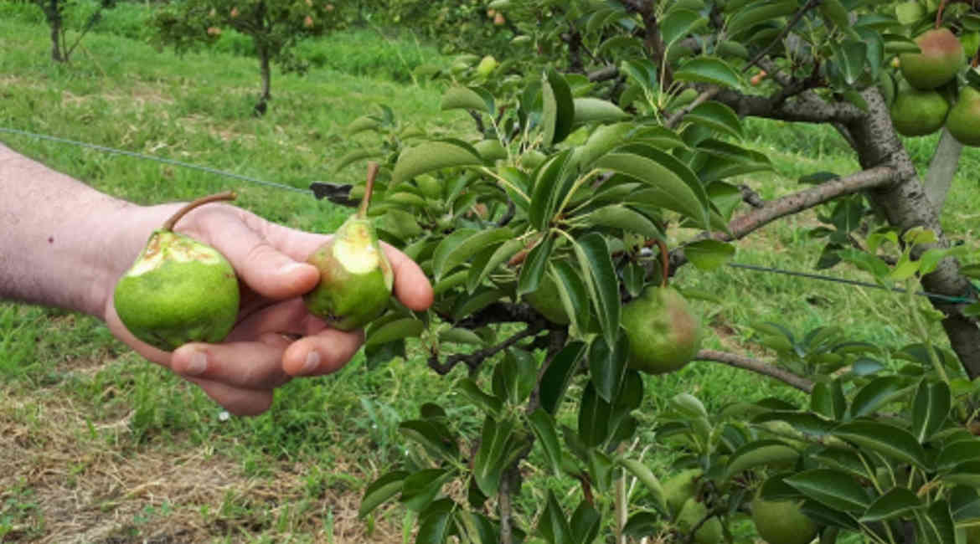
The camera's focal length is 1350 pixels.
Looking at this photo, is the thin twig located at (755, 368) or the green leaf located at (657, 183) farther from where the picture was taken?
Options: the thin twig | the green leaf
the thin twig
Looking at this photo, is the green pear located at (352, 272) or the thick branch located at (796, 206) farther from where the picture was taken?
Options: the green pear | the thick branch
the thick branch
